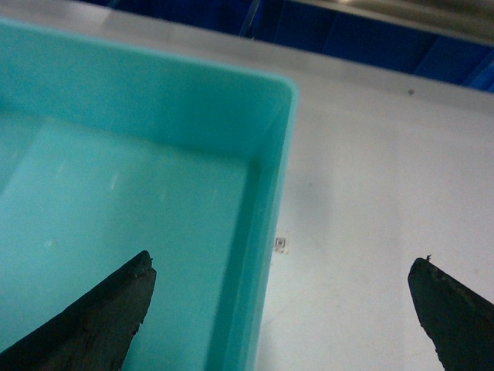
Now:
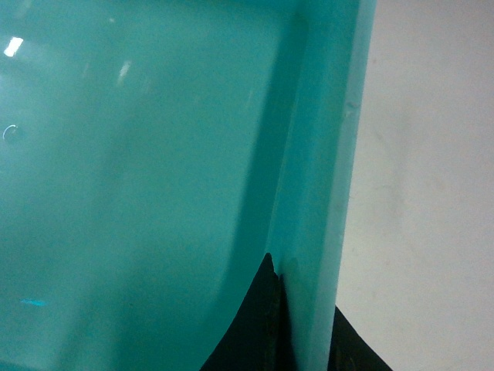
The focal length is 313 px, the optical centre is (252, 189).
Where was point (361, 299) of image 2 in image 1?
out of view
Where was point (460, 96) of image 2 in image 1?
[375, 207]
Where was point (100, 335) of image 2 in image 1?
out of view
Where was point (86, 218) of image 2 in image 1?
hidden
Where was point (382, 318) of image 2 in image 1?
out of view
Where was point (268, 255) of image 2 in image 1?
on the gripper
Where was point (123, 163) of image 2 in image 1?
hidden
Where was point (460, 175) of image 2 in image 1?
[380, 270]
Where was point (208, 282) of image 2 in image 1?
out of view
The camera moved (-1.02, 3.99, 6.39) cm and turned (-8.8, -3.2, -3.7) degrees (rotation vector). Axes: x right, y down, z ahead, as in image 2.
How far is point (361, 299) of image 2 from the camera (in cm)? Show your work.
In image 1: out of view, so can't triangulate
Depth ≈ 16.0 cm
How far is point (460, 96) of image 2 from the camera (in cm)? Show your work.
In image 1: (375, 207)
Lens distortion: small
Without the rotation = (375, 207) rotated by (8.8, 3.2, 3.7) degrees = (396, 167)
Parallax in y = 167 - 96 = 71 px
Pixels from centre = 167 - 189 = -22 px
Depth = (focal length · move down - pixels from centre · move ahead) / parallax = (313 · 3.99 - (-22) · 6.39) / 71 = (1248.87 - (-140.58)) / 71 = 1389.45 / 71 = 19.6 cm
